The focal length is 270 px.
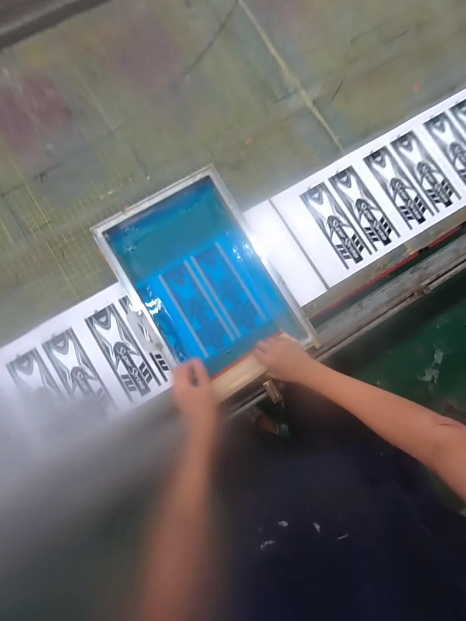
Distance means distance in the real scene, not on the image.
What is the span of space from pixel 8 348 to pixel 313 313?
872 mm

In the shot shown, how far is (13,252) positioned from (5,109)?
0.455 m

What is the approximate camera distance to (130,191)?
32.83 inches

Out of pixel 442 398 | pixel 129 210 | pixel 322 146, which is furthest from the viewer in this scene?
pixel 442 398

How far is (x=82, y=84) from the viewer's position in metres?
0.858

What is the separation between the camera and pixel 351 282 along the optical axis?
32.20 inches

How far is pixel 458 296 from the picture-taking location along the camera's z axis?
175.7 centimetres

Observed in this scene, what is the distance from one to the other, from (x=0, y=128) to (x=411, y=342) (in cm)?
222.6

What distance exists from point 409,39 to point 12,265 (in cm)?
144.8

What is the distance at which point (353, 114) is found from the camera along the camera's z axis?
88.6 cm

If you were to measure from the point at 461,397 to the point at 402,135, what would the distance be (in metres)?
1.613

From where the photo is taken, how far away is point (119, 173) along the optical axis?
2.753 feet

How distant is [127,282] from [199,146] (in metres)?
0.487

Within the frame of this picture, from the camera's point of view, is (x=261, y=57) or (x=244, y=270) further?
(x=261, y=57)

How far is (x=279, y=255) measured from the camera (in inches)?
31.57

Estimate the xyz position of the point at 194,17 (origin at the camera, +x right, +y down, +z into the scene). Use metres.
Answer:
(-0.126, -0.949, 0.873)

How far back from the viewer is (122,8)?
2.948ft

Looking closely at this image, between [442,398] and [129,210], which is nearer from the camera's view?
[129,210]

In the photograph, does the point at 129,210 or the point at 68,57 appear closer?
the point at 129,210

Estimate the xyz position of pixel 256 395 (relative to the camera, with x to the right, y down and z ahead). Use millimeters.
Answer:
(64, 232, 735)

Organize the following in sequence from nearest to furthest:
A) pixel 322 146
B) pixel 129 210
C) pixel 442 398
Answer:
pixel 129 210 < pixel 322 146 < pixel 442 398

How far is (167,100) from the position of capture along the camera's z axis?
0.860 meters

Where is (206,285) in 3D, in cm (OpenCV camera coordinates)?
(-7.9, -7.5, 79.2)
